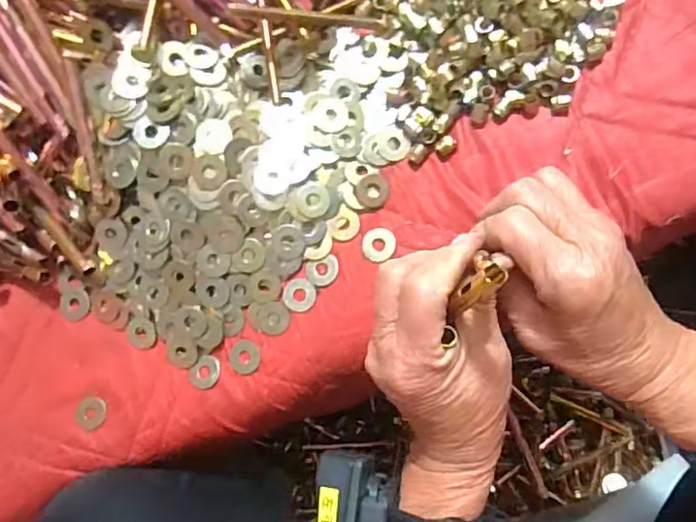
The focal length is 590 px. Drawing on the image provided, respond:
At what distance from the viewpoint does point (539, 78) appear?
35.1 centimetres

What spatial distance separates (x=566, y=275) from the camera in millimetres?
264

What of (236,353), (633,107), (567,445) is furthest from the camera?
(567,445)

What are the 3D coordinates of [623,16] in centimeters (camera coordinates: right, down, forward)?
(17.2, -15.2, 35.8)

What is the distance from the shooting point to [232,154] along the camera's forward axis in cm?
37.3

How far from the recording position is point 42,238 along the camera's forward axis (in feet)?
1.340

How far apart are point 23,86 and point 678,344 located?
0.417 metres

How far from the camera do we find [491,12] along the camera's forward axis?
13.97 inches

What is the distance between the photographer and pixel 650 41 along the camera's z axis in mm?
348

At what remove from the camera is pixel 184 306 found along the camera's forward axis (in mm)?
393

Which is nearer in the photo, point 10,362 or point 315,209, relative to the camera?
point 315,209

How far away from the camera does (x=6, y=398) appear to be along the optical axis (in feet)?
1.383

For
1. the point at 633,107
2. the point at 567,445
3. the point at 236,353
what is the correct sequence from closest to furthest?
the point at 633,107 → the point at 236,353 → the point at 567,445

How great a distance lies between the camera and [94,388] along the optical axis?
1.324ft

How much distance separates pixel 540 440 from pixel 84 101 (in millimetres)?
466

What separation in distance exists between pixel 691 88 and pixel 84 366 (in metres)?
0.424

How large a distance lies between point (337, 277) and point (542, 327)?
139 millimetres

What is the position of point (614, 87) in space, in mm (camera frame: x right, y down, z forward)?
(163, -106, 351)

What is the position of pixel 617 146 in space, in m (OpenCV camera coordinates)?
(0.162, -0.069, 0.344)

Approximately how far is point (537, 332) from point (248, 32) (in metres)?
0.265

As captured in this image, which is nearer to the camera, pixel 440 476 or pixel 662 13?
pixel 440 476

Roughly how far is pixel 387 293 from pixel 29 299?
0.925ft

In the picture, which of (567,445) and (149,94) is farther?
(567,445)
